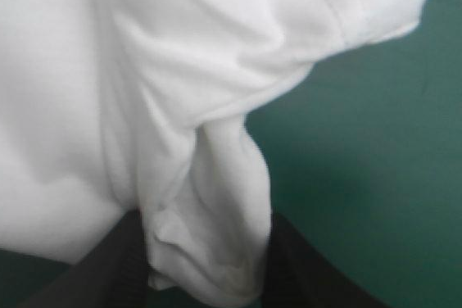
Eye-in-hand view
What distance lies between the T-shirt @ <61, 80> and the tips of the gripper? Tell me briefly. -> About 6.2 cm.
